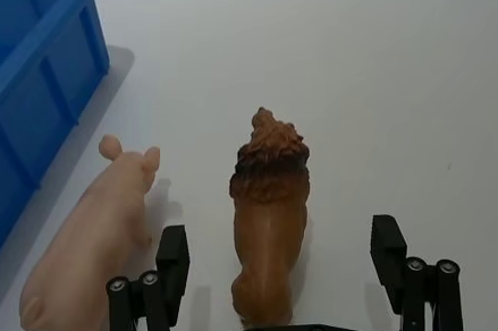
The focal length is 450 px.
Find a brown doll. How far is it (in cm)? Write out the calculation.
Pixel: (270, 180)
Opposite edges: (235, 217), (306, 217)
Size in pixels = 306 - 235 = 71 px
Real size ≈ 3.0 cm
Distance = focal length * real size / size in pixels = 450 * 3.0 / 71 = 19.0 cm
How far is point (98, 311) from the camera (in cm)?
16.7
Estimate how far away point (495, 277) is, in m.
0.216
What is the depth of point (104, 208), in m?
0.181
